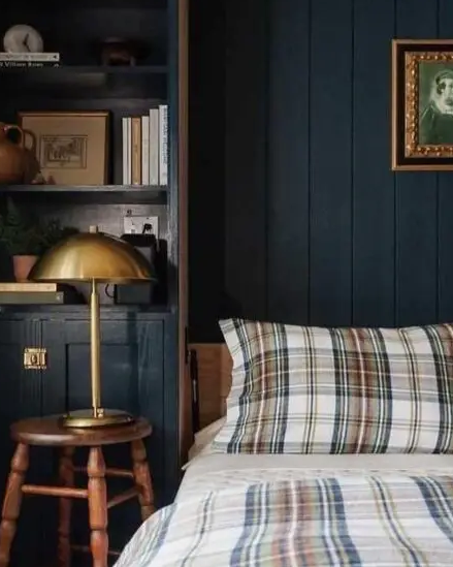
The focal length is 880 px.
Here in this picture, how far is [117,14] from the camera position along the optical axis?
289 cm

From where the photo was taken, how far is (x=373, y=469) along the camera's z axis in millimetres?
2172

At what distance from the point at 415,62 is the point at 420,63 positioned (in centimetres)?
2

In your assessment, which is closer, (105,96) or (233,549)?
(233,549)

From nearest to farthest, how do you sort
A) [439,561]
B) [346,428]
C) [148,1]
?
1. [439,561]
2. [346,428]
3. [148,1]

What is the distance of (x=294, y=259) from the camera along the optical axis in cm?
291

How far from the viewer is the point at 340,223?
2912 mm

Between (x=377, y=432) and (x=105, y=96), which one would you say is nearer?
(x=377, y=432)

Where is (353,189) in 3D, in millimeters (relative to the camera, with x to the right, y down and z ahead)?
(422, -312, 2914)

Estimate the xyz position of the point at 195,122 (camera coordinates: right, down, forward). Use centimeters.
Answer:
(-10, -54, 294)

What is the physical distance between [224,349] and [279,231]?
43 centimetres

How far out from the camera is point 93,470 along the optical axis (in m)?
2.15

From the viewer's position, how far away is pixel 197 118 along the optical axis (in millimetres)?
2937

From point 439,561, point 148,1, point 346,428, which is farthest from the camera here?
point 148,1

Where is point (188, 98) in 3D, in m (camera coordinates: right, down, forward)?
(-0.13, -0.61, 2.93)

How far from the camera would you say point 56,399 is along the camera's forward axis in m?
2.53

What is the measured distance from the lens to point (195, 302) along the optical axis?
2.92 m

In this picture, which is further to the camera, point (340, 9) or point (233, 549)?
point (340, 9)

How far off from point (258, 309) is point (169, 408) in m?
0.54

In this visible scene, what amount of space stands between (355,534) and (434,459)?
1.14 m

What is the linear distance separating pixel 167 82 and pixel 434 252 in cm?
104

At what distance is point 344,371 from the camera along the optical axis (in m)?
2.42

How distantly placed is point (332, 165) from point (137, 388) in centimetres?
100
